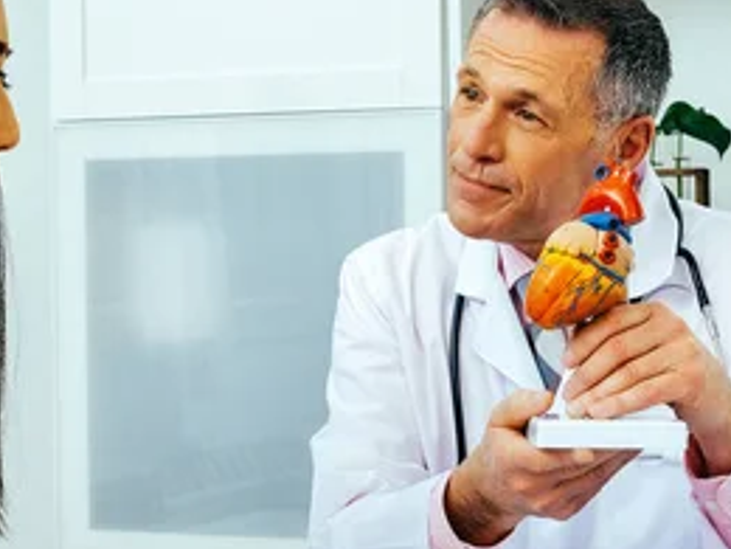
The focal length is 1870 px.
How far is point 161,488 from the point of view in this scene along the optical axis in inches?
118

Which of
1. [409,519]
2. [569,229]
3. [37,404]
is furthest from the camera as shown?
[37,404]

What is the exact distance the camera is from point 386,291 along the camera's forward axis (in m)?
2.05

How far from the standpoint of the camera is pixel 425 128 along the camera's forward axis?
277 centimetres

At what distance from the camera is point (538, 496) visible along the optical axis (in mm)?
1604

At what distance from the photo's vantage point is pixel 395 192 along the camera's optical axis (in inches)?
111

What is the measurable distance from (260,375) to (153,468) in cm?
24

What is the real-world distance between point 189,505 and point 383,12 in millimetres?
838

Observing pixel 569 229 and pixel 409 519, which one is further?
pixel 409 519

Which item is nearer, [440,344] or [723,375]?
[723,375]

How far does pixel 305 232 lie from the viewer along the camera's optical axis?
2.89 meters

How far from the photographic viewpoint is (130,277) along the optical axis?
9.81 ft

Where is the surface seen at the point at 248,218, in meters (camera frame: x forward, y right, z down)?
(2.93, -0.18, -0.09)

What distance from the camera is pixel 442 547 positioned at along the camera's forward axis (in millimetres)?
1671

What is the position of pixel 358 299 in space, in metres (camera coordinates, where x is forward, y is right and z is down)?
(2.06, -0.01, 0.03)

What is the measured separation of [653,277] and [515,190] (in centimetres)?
18

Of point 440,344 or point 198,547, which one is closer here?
point 440,344

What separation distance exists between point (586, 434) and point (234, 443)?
157 cm

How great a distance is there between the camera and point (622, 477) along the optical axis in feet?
6.38

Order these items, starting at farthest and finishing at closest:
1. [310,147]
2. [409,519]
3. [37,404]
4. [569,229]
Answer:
[37,404] > [310,147] > [409,519] > [569,229]

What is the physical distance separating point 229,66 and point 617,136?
40.5 inches

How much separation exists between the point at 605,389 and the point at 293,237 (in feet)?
4.76

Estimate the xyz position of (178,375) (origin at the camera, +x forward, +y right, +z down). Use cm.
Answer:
(297, -30, 16)
